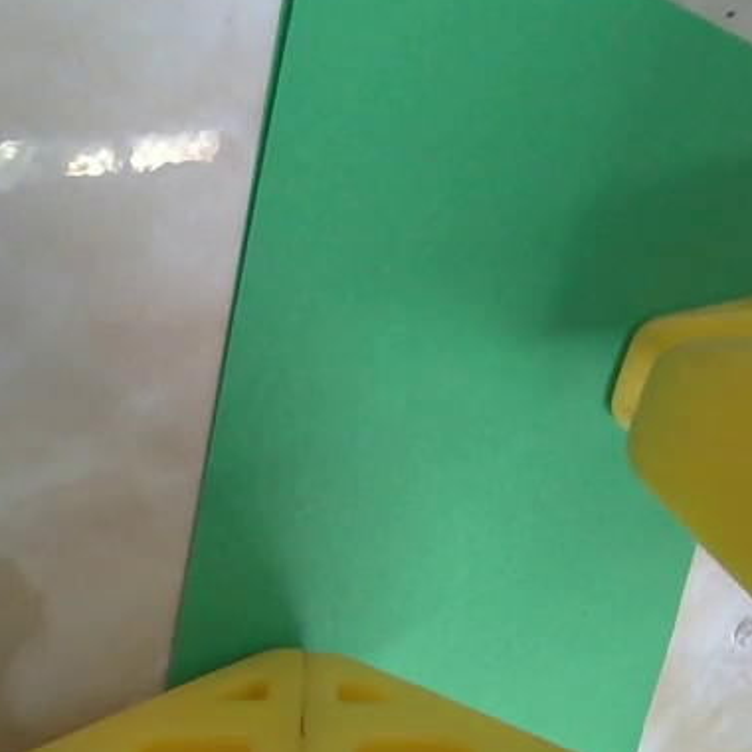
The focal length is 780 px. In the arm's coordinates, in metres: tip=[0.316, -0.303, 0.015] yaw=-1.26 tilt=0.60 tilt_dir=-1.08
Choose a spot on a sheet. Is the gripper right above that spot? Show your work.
Sheet: at (470, 321)
Going straight down, the gripper lands at: (301, 687)
Offset right in the picture ≈ 0.022 m
Offset up in the picture ≈ 0.042 m
Picture right, in the arm's axes = (cos(yaw), sin(yaw)) = (cos(-1.26), sin(-1.26)) = (0.306, -0.952)
Picture up, in the arm's axes = (-sin(yaw), cos(yaw)) = (0.952, 0.306)
Move = offset right × picture right + offset up × picture up = 0.022 × (0.306, -0.952) + 0.042 × (0.952, 0.306) = (0.047, -0.008) m
New position = tip + move = (0.316, -0.303) + (0.047, -0.008) = (0.363, -0.311) m
Length of the move = √(0.047² + (-0.008)²) = 0.048 m
Lined up (within 0.02 m)? 0.048 ≥ 0.02, so no
